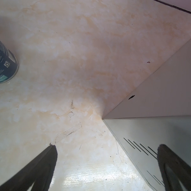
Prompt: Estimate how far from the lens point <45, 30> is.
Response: 12.4 inches

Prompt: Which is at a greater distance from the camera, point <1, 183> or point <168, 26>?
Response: point <168, 26>

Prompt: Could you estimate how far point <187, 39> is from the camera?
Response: 16.4 inches

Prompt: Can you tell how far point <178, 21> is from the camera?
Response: 17.0 inches

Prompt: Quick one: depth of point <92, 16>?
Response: 13.9 inches

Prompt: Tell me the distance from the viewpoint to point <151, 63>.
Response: 14.1 inches

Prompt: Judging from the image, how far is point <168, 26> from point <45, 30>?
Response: 18.5 inches

